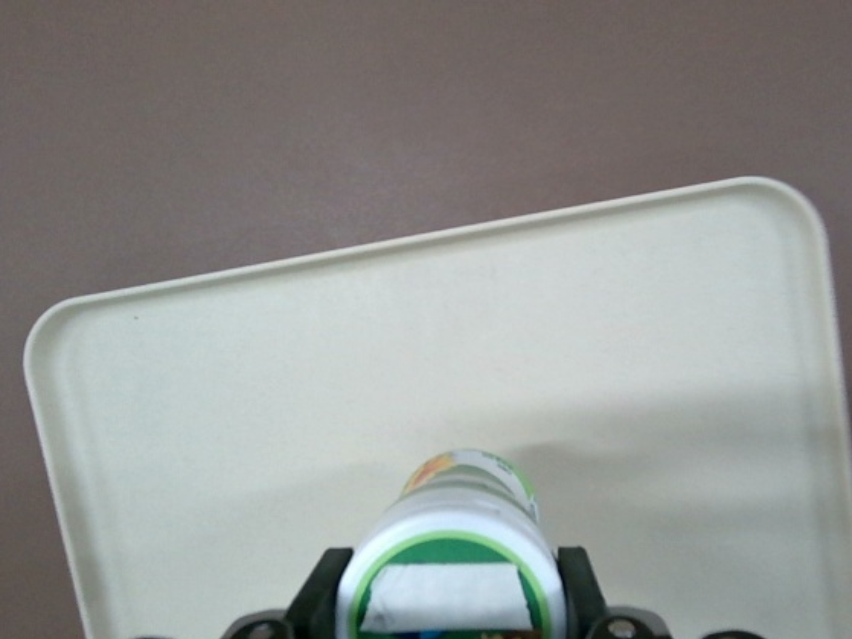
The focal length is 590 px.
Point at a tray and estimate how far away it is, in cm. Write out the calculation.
Position in the image: (685, 351)
Edges: (63, 535), (847, 440)
Span in pixels = √((847 - 63)² + (535 - 440)²) = 790 px
True span ≈ 38.9 cm
Depth = focal length × true span / span in pixels = 590 × 38.9 / 790 = 29.1 cm
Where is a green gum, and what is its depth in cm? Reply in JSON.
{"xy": [451, 612], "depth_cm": 13.2}
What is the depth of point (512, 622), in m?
0.131
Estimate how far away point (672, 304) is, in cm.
27.7
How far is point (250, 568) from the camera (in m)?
0.301
